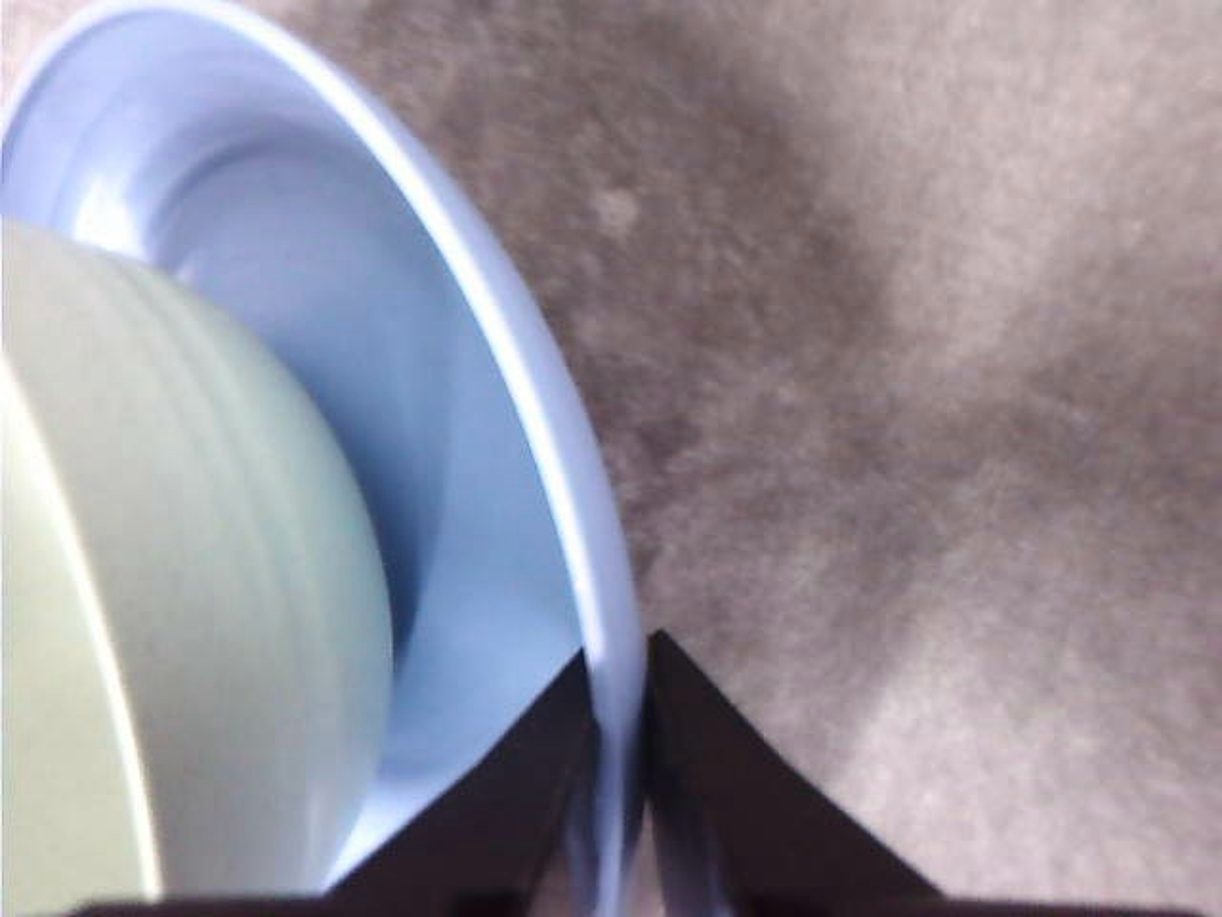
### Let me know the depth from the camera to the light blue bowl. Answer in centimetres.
The camera is separated from the light blue bowl by 15.2 cm.

